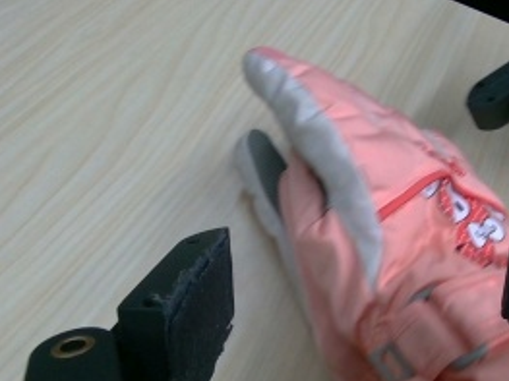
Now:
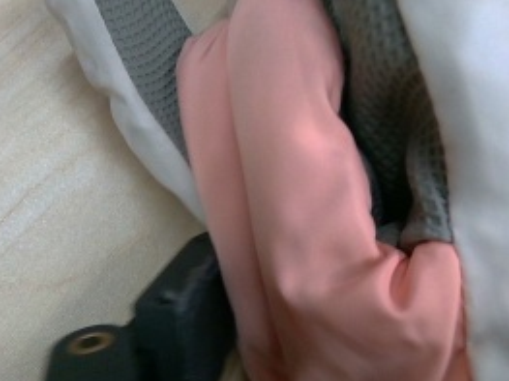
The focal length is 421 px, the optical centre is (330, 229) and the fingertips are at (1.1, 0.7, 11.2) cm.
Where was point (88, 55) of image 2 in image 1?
[245, 184]
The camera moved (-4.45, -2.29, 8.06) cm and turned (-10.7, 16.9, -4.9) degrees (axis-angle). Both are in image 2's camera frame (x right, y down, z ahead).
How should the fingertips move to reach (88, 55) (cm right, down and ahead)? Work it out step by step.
Match in image 1: (245, 184)
Lens distortion: small, but the parallax is too slight for a reliable depth
Depth ≈ 7.9 cm
Right of the camera = (x − centre x) × depth ÷ focal length = (88 − 330) × 7.9 ÷ 421 = -4.5 cm
Down from the camera = (y − centre y) × depth ÷ focal length = (55 − 229) × 7.9 ÷ 421 = -3.3 cm
Offset = (right, down, depth) − fingertips = (-4.5, -3.3, 7.9) − (1.1, 0.7, 11.2) = (-5.6, -4.0, -3.3) cm
Between the fingers? no
